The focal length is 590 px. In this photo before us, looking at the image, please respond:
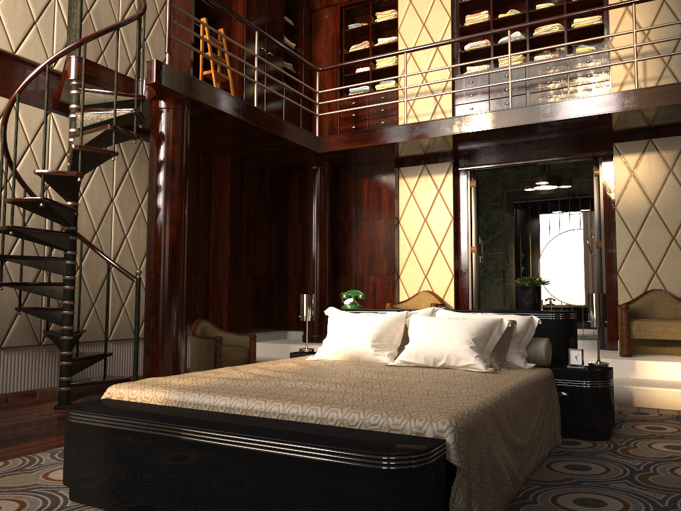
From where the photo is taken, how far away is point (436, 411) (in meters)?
1.78

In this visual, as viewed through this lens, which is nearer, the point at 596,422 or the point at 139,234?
the point at 596,422

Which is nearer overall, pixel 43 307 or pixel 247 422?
pixel 247 422

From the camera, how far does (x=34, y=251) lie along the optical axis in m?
4.35

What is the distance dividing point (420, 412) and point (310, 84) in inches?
228

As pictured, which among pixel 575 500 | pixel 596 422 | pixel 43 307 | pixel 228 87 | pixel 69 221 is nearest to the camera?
pixel 575 500

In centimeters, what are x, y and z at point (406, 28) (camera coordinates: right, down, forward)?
(71, -246, 640)

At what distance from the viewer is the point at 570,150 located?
562 centimetres

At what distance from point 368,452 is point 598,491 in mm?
1193

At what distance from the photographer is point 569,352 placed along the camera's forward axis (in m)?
3.10

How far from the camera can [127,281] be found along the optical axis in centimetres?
508

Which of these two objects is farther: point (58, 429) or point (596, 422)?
point (58, 429)

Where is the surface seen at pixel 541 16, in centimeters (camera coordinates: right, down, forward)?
(204, -243, 600)

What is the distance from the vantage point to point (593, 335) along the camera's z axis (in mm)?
6939

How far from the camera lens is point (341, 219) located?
651cm

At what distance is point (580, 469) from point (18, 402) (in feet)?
11.9

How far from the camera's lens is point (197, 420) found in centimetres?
191

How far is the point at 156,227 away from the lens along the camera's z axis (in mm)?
4303

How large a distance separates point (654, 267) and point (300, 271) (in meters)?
3.56

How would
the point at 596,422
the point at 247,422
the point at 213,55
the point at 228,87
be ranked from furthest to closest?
1. the point at 228,87
2. the point at 213,55
3. the point at 596,422
4. the point at 247,422

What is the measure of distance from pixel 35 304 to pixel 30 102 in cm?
153

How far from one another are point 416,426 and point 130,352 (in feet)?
13.1

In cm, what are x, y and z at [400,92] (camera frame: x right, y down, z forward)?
(65, -176, 638)
